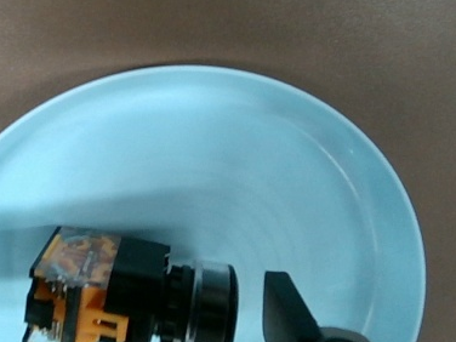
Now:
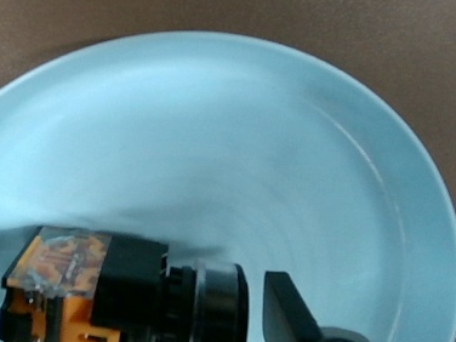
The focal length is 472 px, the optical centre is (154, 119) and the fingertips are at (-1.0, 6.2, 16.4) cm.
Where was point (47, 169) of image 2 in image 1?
[68, 176]
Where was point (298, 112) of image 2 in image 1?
[287, 135]
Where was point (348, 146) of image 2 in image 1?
[330, 166]
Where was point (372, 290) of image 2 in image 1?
[349, 291]
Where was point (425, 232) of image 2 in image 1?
[394, 242]
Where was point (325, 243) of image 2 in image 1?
[308, 248]
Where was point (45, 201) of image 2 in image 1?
[64, 205]
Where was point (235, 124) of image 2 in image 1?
[231, 143]
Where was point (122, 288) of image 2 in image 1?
[131, 281]
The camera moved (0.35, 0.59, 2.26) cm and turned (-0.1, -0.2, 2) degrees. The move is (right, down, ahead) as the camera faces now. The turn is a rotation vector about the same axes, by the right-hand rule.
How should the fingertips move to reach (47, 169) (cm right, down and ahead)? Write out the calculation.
Match in image 1: (68, 176)
Lens distortion: small
Corrected for the turn = (68, 176) rotated by (0.1, 0.2, -2) degrees = (72, 178)
Parallax in x = 72 − 47 = 25 px
Pixels from centre = 72 − 154 = -82 px
Depth = (focal length × move right − pixels from centre × move ahead) / parallax = (472 × 0.35 − (-82) × 2.26) / 25 = (165.2 − (-185.32)) / 25 = 350.52 / 25 = 14.0 cm
Right of the camera = (x − centre x) × depth / focal length = (47 − 154) × 14.0 / 472 = -3.2 cm
Down from the camera = (y − centre y) × depth / focal length = (169 − 119) × 14.0 / 472 = 1.5 cm
From the fingertips = (right, down, depth) − fingertips = (-3.2, 1.5, 14.0) − (-1.0, 6.2, 16.4) = (-2.2, -4.7, -2.4) cm
Is that point where the fingertips would close? no
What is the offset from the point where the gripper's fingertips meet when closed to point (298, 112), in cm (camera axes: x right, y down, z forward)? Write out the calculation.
Match in image 1: (287, 135)
Lens distortion: small
Corrected for the turn = (287, 135) rotated by (0.1, 0.2, -2) degrees = (289, 130)
Parallax in y = 130 − 112 = 18 px
Pixels from centre = 130 − 119 = 11 px
Depth = (focal length × move down − pixels from centre × move ahead) / parallax = (472 × 0.59 − 11 × 2.26) / 18 = (278.48 − 24.86) / 18 = 253.62 / 18 = 14.1 cm
Right of the camera = (x − centre x) × depth / focal length = (298 − 154) × 14.1 / 472 = 4.3 cm
Down from the camera = (y − centre y) × depth / focal length = (112 − 119) × 14.1 / 472 = -0.2 cm
From the fingertips = (right, down, depth) − fingertips = (4.3, -0.2, 14.1) − (-1.0, 6.2, 16.4) = (5.3, -6.4, -2.3) cm
Is that point where the fingertips would close? no
